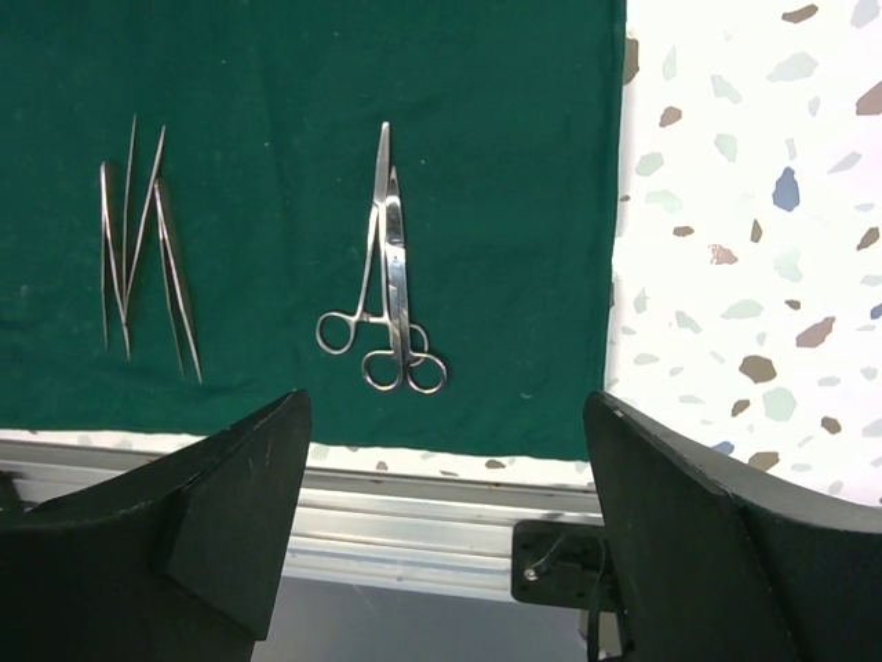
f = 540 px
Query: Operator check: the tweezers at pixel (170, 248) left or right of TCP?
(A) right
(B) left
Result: B
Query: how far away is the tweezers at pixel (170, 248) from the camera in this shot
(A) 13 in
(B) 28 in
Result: A
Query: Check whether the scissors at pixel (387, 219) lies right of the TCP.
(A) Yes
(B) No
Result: B
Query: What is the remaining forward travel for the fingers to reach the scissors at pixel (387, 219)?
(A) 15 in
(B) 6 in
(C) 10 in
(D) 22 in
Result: B
